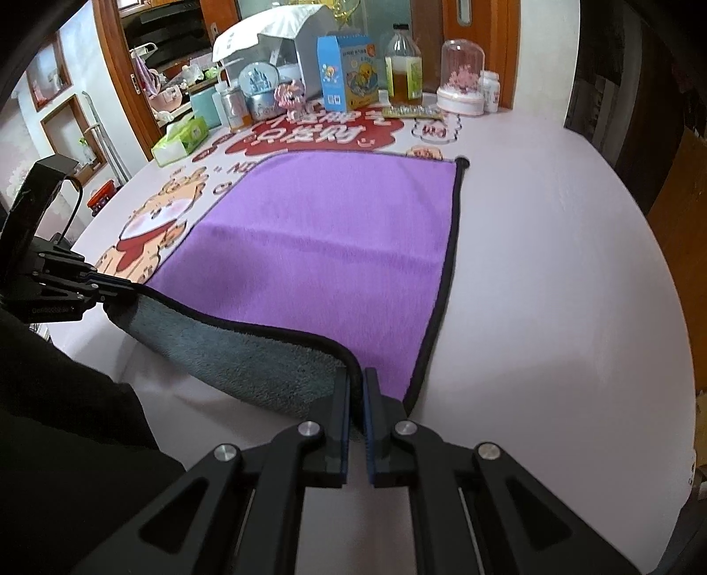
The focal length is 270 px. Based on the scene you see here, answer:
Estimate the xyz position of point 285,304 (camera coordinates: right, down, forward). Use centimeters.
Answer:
(-5.3, 0.0, 20.5)

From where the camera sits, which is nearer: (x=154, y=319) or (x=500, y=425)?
(x=500, y=425)

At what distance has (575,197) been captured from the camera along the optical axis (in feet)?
0.854

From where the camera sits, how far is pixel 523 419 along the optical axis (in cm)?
14.2

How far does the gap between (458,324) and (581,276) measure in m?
0.153

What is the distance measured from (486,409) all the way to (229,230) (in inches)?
11.47

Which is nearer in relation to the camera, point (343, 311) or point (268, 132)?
point (343, 311)

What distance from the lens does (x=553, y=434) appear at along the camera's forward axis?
0.131 meters

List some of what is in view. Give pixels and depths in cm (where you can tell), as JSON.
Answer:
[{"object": "snow globe", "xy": [261, 89], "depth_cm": 44.4}, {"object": "bottle", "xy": [403, 66]}, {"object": "table", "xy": [552, 265], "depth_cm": 20.4}, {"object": "green tissue box", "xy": [181, 137], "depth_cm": 42.3}, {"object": "blue box", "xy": [347, 73], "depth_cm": 38.5}, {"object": "glass dome", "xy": [462, 77]}]

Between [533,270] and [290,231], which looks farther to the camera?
[290,231]

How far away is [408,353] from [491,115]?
577 millimetres

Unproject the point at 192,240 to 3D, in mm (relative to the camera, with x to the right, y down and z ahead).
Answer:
(-189, -75, 269)

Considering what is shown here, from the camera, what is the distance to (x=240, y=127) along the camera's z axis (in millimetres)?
469

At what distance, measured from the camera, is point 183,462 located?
0.477 feet

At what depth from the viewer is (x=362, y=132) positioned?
1.250 ft

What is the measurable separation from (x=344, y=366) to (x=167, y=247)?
295 millimetres

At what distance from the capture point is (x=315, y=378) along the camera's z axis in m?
0.132

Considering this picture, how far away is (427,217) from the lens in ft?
0.799
